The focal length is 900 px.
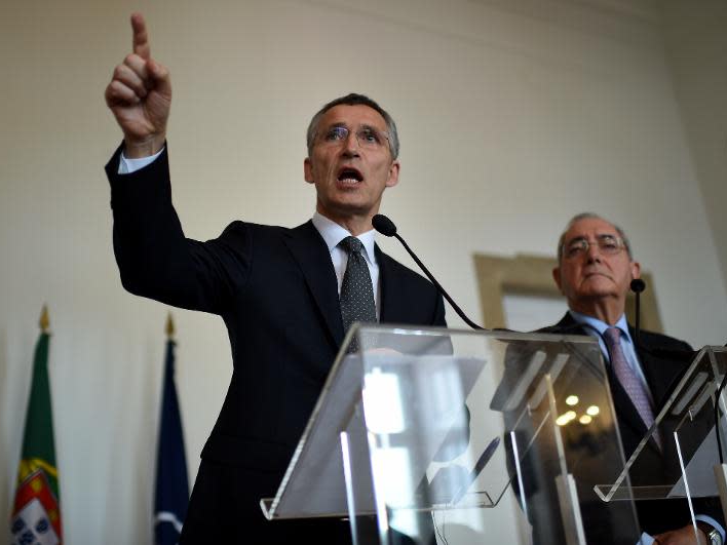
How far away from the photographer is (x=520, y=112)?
19.6 feet

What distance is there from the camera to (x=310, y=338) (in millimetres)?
2005

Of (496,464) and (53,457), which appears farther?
(53,457)

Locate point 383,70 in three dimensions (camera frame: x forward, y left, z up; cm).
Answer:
(560, -12, 126)

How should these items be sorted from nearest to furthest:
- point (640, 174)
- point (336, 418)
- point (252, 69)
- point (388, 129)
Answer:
point (336, 418)
point (388, 129)
point (252, 69)
point (640, 174)

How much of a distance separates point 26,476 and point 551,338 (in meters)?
2.79

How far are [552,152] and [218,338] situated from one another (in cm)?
274

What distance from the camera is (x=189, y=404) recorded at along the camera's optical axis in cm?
419

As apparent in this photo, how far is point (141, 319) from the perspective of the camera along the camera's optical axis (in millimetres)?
4222

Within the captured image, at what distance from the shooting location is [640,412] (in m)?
2.89

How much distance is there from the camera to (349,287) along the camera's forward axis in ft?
7.09

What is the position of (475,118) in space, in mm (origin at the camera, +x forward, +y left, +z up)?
(5791, -723, 990)

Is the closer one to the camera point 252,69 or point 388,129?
point 388,129

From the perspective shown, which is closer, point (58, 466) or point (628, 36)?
point (58, 466)

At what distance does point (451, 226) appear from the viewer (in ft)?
17.3

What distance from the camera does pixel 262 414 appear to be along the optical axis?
6.19 ft

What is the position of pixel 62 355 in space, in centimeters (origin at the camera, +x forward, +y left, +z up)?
(401, 135, -37)

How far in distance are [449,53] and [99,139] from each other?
249 centimetres

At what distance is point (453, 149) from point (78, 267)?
2.46 m

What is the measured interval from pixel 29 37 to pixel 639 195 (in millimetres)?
3947

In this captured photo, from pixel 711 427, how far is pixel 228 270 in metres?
1.06

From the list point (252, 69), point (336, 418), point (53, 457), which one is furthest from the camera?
point (252, 69)

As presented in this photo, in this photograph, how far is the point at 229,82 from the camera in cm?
502
